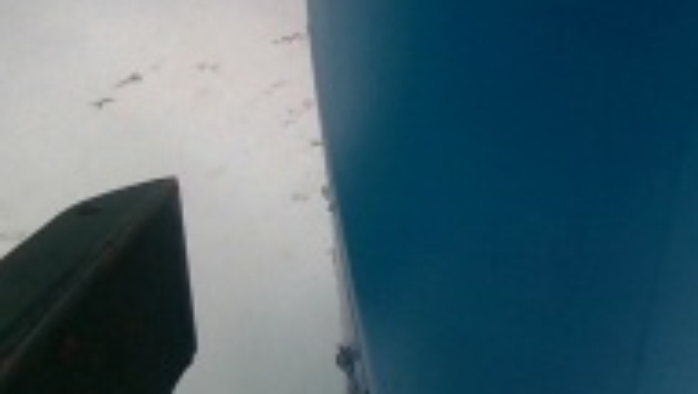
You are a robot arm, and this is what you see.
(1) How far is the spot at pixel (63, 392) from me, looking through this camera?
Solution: Approximately 2.9 in.
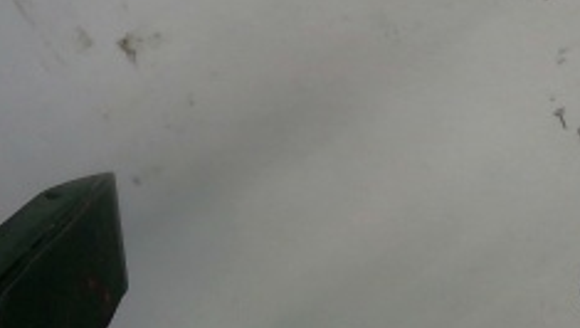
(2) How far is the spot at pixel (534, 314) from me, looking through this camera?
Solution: Approximately 8.4 in.
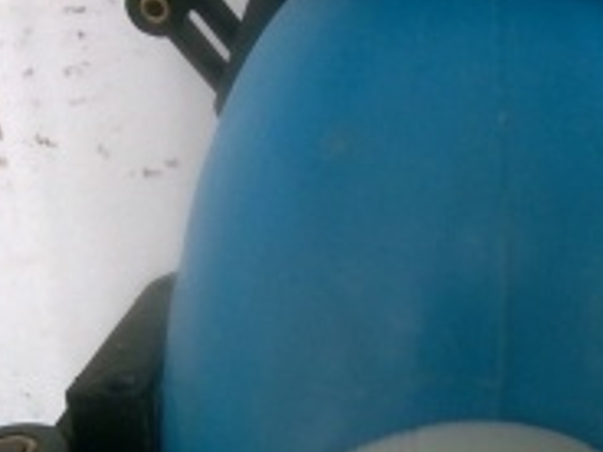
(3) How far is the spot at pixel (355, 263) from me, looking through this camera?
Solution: Approximately 2.6 in.
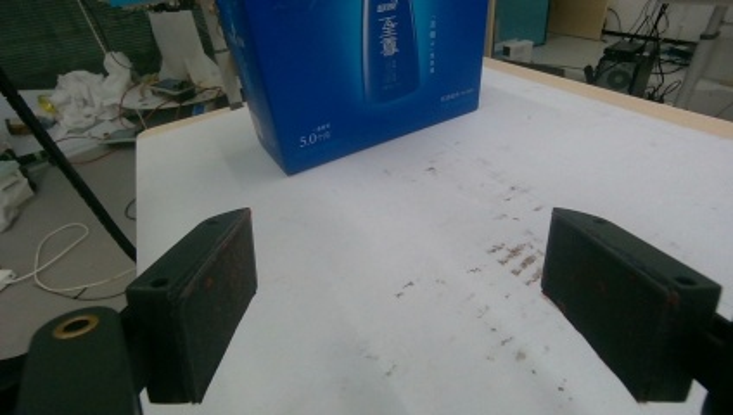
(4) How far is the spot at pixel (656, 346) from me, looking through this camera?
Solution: Approximately 2.6 in.
